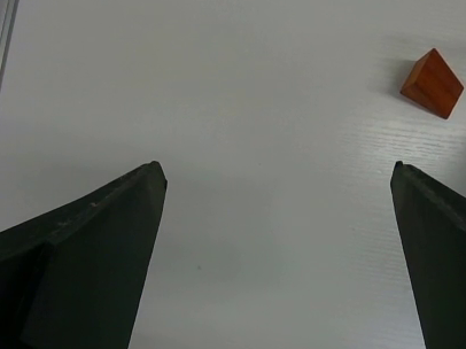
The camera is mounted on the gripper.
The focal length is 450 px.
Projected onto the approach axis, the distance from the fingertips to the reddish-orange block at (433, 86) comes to 14 centimeters.
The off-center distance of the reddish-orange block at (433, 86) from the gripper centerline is 10 centimeters right.
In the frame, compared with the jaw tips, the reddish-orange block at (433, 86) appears higher.
